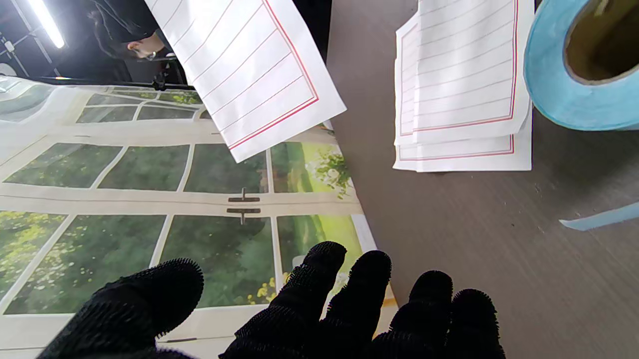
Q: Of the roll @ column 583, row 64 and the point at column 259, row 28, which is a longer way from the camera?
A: The point at column 259, row 28.
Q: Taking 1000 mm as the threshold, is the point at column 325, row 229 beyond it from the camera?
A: No.
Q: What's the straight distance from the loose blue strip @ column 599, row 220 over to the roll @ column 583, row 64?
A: ~109 mm.
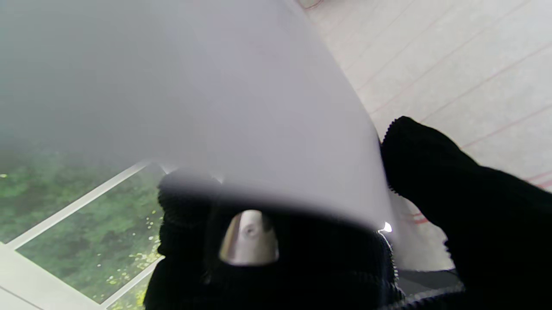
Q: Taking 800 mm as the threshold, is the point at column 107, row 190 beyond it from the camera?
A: No.
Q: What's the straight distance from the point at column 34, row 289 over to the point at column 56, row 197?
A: ~146 mm.
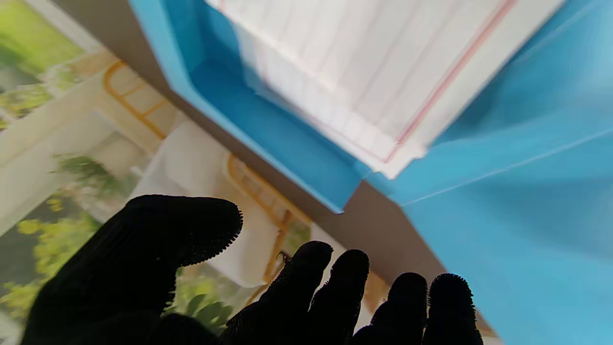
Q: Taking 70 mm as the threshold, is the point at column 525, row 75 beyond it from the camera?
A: Yes.
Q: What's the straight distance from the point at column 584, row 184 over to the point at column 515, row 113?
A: ~63 mm.
